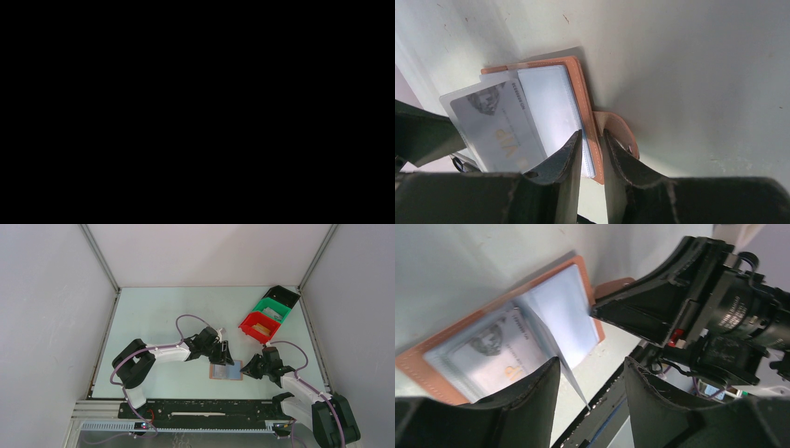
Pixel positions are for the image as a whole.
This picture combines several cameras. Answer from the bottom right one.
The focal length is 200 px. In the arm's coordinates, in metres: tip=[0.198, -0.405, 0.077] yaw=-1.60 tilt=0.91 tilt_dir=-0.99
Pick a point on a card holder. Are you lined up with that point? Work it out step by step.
Card holder: at (423, 359)
Spot straight below the gripper: (548, 339)
Error right in the image ~ -0.088 m
Error up in the image ~ 0.012 m (measured parallel to the ground, though from here the point appears below the landing spot)
Image right, in the arm's axes = (cos(yaw), sin(yaw)) = (cos(-1.60), sin(-1.60)) = (-0.029, -1.000)
Image up, in the arm's axes = (-sin(yaw), cos(yaw)) = (1.000, -0.029)
Move = error right * image right + error up * image up = -0.088 * (-0.029, -1.000) + 0.012 * (1.000, -0.029) = (0.015, 0.088) m
Target = tip + move = (0.198, -0.405) + (0.015, 0.088) = (0.213, -0.317) m
Distance to move = sqrt(0.015**2 + 0.088**2) = 0.089 m
Lined up (within 0.02 m)? 0.089 >= 0.02, so no
